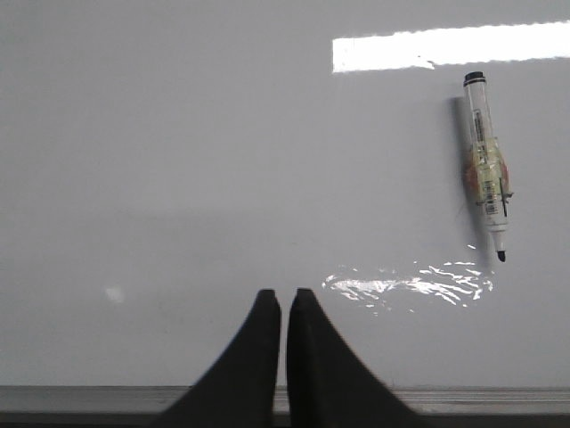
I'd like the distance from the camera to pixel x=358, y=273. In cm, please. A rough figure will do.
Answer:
33 cm
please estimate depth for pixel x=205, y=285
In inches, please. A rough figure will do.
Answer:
13 in
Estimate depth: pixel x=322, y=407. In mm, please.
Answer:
66 mm
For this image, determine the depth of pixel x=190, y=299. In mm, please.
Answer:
337 mm
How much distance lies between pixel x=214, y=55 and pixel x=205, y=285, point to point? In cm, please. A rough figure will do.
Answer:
19 cm
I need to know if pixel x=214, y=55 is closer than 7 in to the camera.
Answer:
no
